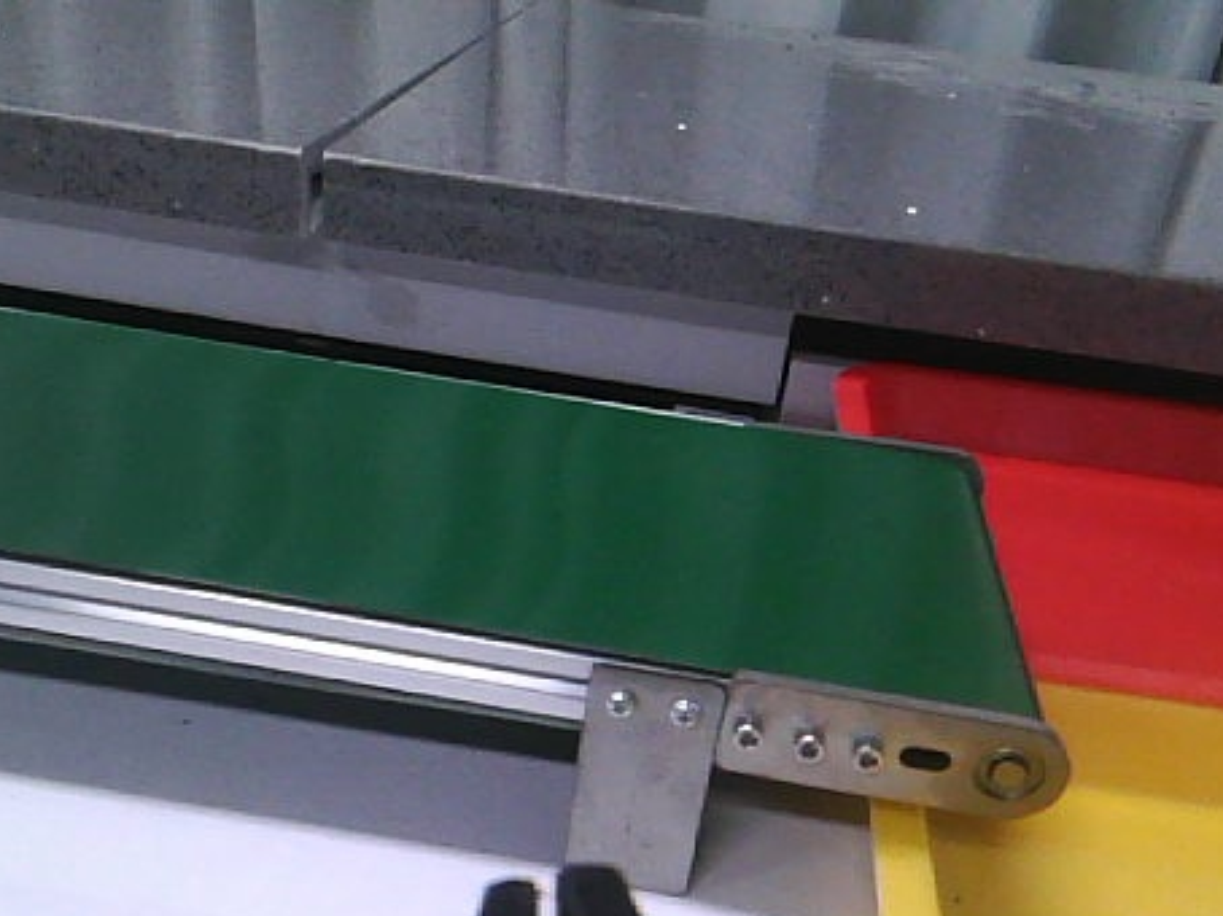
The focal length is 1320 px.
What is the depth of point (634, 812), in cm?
34.0
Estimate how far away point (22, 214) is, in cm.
63.4
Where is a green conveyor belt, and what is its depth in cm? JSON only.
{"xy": [103, 445], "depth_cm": 38.6}
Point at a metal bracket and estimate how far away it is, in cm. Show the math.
Position in the image: (647, 742)
Opposite edges: (580, 765), (707, 790)
Apparent span = √((707 - 580)² + (790 - 765)²) = 129 px
Actual span ≈ 3.2 cm
Depth = focal length × actual span / apparent span = 1320 × 3.2 / 129 = 32.7 cm
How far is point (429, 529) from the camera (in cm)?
36.4
